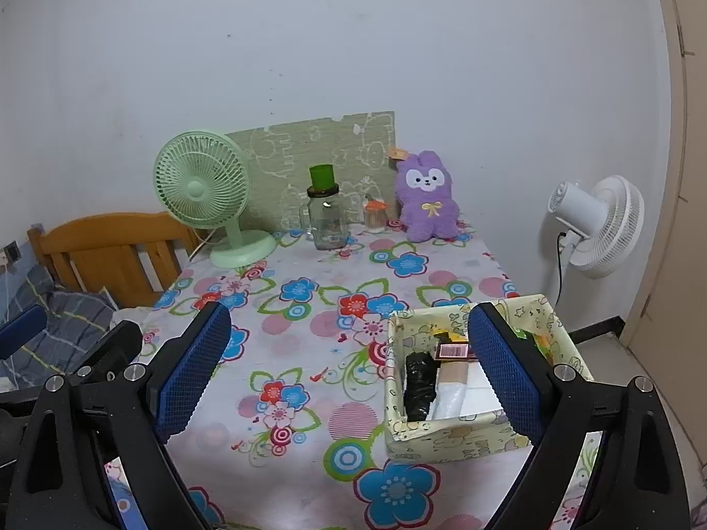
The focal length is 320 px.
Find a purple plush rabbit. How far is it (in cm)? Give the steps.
Pixel: (426, 198)
Edges: (395, 199), (451, 191)
Size in pixels = √((451 - 395)² + (199 - 191)²) = 57 px
True size ≈ 13.4 cm
Distance = focal length × true size / size in pixels = 320 × 13.4 / 57 = 75.2 cm
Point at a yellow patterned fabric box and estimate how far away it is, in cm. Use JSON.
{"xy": [447, 435], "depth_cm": 21.3}
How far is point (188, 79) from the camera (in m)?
0.709
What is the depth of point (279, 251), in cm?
75.4
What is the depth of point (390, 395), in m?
0.247
